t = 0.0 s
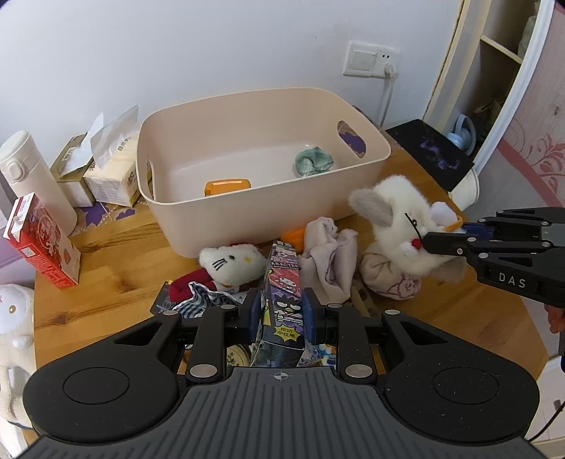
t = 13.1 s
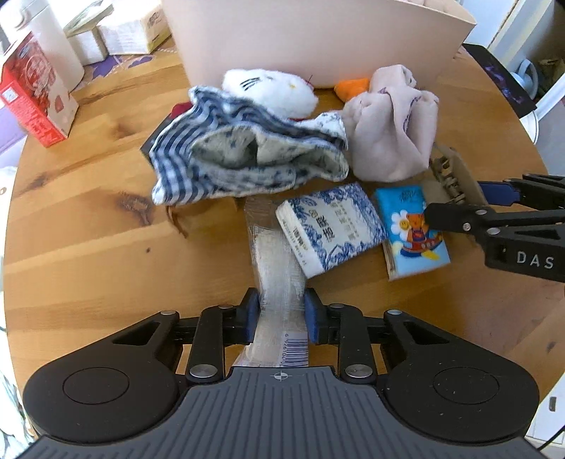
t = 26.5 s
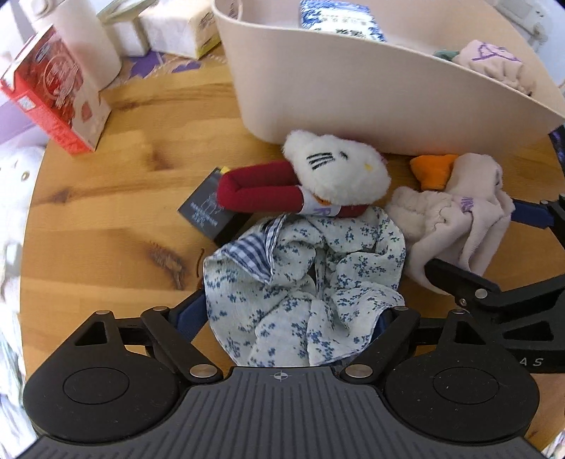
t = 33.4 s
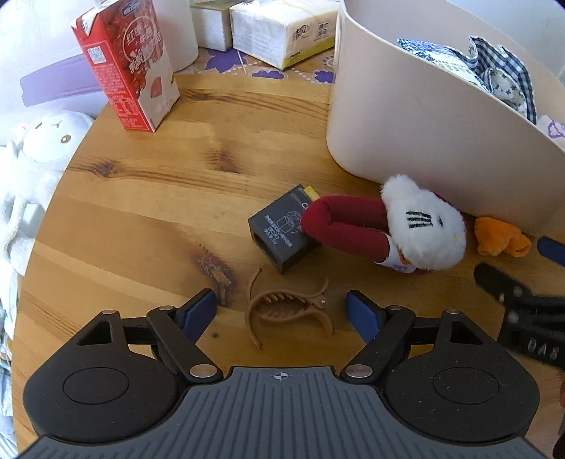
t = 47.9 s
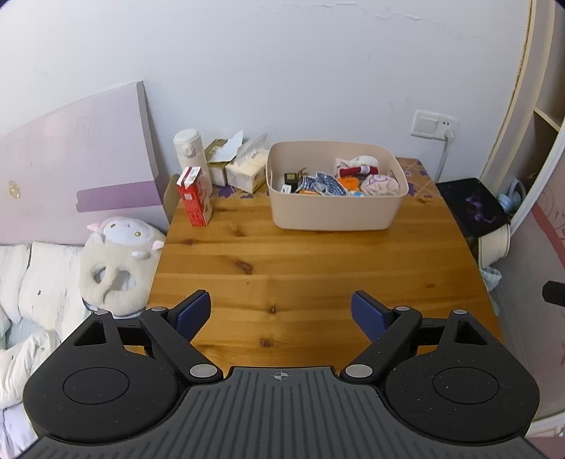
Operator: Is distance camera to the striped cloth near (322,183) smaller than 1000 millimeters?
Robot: Yes
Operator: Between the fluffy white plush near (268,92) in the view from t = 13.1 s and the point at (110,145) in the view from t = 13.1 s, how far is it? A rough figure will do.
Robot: 159 millimeters
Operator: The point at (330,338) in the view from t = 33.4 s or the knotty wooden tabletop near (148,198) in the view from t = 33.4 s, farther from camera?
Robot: The knotty wooden tabletop near (148,198) in the view from t = 33.4 s
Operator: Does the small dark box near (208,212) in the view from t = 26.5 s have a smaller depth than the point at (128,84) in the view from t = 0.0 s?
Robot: Yes
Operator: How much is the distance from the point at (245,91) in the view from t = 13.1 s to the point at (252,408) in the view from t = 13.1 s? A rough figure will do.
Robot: 172 millimeters
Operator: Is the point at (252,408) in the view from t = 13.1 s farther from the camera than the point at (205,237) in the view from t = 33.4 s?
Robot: No
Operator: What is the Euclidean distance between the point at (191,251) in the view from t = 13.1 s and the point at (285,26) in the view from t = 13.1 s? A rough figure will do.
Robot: 174 millimeters
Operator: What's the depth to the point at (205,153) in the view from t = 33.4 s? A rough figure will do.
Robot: 194 millimeters
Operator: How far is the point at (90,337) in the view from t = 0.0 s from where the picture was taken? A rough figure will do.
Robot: 239 millimeters
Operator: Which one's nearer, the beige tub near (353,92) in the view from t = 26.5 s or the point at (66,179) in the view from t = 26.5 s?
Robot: The beige tub near (353,92) in the view from t = 26.5 s
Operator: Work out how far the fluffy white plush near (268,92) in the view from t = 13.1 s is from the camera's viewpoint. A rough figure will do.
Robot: 155 millimeters
